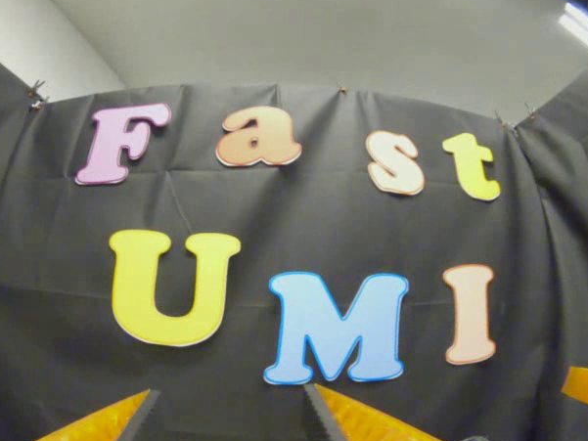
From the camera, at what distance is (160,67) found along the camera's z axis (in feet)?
7.87

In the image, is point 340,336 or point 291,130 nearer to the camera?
point 340,336

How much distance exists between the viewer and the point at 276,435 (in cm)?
60.2

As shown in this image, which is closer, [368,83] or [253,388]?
[253,388]

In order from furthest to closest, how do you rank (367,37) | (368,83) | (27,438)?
(368,83), (367,37), (27,438)

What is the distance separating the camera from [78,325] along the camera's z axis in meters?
0.63

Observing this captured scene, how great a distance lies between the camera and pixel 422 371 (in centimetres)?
66.2

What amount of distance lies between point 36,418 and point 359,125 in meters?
1.44

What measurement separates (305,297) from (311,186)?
33.5 centimetres

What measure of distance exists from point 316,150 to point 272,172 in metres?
0.15

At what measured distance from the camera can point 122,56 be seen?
217.6 cm

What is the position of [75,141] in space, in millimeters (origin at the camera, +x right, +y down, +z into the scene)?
(-733, -345, 864)

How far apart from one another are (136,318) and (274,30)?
8.012 feet

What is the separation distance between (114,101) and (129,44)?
1811 mm

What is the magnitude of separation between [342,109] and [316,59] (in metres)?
1.77

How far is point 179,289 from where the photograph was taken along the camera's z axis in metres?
0.72

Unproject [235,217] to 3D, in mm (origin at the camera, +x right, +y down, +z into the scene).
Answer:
(-153, -10, 809)

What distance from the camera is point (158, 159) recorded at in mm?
868

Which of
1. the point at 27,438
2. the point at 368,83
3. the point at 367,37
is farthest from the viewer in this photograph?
the point at 368,83

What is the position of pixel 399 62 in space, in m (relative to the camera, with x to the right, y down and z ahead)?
(0.953, -1.503, 2.207)

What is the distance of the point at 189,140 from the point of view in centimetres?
90.7

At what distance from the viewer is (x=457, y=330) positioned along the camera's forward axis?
70.0 cm

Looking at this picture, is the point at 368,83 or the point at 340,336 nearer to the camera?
the point at 340,336
